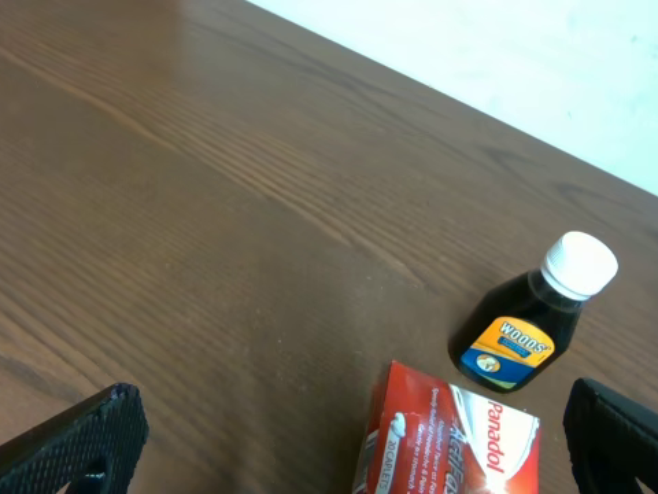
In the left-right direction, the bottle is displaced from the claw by 0.094 metres right.
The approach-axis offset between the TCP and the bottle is 0.130 metres.
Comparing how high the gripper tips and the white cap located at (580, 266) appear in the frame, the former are lower.
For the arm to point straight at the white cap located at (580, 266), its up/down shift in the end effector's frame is 0.030 metres down.
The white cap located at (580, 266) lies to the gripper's right.
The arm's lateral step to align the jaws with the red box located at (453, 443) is 0.053 metres right.
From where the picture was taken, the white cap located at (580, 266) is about 0.213 metres away.
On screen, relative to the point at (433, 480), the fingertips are higher.
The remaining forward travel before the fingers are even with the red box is 0.080 metres.
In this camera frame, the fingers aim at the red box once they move down.
